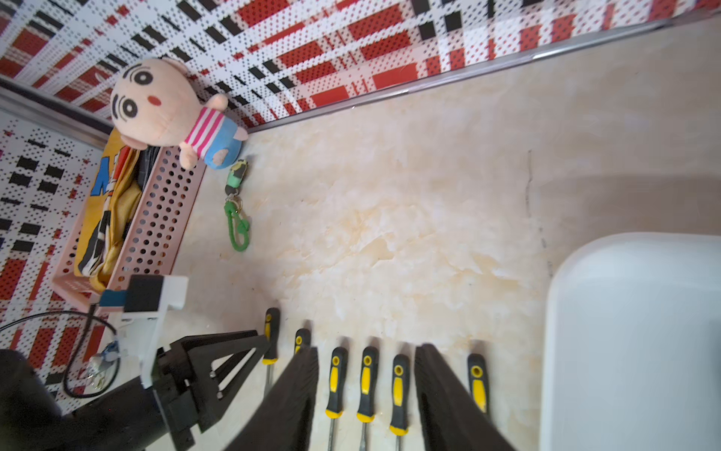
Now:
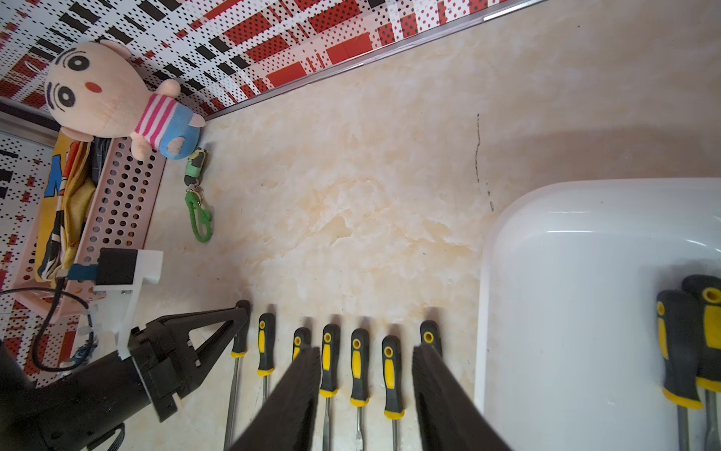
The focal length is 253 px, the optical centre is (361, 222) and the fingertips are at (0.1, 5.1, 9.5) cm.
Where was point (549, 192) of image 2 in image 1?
[628, 239]
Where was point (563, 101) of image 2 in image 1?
[620, 145]
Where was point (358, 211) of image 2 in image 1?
[401, 235]
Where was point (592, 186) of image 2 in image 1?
[671, 240]
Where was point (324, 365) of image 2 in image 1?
[362, 389]
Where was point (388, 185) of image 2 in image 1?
[433, 212]
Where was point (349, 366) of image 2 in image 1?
[389, 392]
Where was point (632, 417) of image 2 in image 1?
out of view
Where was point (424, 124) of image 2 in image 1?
[473, 156]
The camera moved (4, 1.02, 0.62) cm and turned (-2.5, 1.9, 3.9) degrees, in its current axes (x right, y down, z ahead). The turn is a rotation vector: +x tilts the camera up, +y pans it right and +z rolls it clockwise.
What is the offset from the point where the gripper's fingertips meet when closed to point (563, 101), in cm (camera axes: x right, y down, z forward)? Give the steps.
Match in image 1: (620, 145)
Lens distortion: small
With the camera's turn undone = (620, 145) rotated by (2.5, -1.9, -3.9) degrees = (601, 119)
Disparity in x = 601 - 563 = 38 px
Pixels from centre = 601 - 361 = 240 px
Depth = (focal length * move right - pixels from centre * move ahead) / disparity = (253 * 4 - 240 * 0.62) / 38 = (1012 - 148.8) / 38 = 863.2 / 38 = 22.7 cm
Right of the camera ~ 18.1 cm
Down from the camera ~ -10.2 cm
Offset = (right, down, depth) - fingertips = (18.1, -10.2, 22.7) - (0.1, 5.1, 9.5) = (18.0, -15.3, 13.2) cm
Is that point where the fingertips would close? no
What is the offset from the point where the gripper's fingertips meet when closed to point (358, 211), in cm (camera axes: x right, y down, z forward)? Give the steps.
Match in image 1: (401, 235)
Lens distortion: small
With the camera's turn undone = (401, 235) rotated by (2.5, -1.9, -3.9) degrees = (393, 221)
Disparity in x = 393 - 358 = 35 px
Pixels from centre = 393 - 361 = 32 px
Depth = (focal length * move right - pixels from centre * move ahead) / disparity = (253 * 4 - 32 * 0.62) / 35 = (1012 - 19.84) / 35 = 992.16 / 35 = 28.3 cm
Right of the camera = (x - centre x) * depth / focal length = (358 - 361) * 28.3 / 253 = -0.3 cm
Down from the camera = (y - centre y) * depth / focal length = (211 - 222) * 28.3 / 253 = -1.2 cm
Offset = (right, down, depth) - fingertips = (-0.3, -1.2, 28.3) - (0.1, 5.1, 9.5) = (-0.4, -6.3, 18.8) cm
Is that point where the fingertips would close? no
